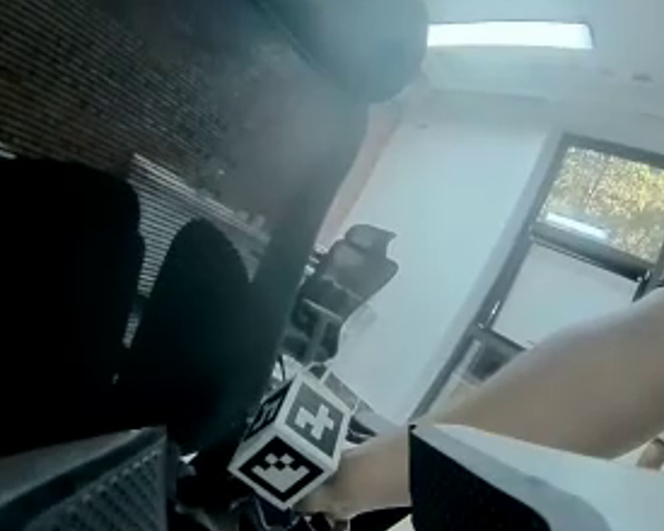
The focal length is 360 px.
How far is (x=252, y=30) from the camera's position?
10.86 inches

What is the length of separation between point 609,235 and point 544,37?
1.389 metres

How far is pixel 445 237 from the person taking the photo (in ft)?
8.712

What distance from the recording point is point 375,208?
3.138m

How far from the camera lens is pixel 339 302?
1.875 meters

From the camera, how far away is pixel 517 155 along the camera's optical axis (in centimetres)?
249.5

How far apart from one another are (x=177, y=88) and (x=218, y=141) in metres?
0.059

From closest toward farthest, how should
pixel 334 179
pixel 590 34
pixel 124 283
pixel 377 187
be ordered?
pixel 124 283 → pixel 334 179 → pixel 590 34 → pixel 377 187

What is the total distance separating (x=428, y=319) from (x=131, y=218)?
97.32 inches

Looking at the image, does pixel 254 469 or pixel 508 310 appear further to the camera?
pixel 508 310

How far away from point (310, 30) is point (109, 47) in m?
0.189

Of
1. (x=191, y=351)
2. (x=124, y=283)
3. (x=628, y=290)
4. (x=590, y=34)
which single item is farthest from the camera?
(x=628, y=290)

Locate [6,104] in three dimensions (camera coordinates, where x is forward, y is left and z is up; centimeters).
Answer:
(15.1, 18.5, 9.3)

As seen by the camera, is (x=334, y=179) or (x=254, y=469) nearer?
(x=254, y=469)

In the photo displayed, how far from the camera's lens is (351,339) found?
9.306ft

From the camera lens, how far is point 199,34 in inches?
9.43

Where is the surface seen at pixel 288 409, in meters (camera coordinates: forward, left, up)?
(0.287, 0.034, -0.119)

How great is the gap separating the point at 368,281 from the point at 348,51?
1.658 metres

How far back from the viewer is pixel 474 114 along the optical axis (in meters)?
2.829

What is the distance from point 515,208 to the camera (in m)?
2.414

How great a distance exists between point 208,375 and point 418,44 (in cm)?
41.3

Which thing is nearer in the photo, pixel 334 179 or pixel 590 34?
pixel 334 179

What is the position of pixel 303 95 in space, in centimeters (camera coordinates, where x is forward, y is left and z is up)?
(35.5, 2.8, 17.6)
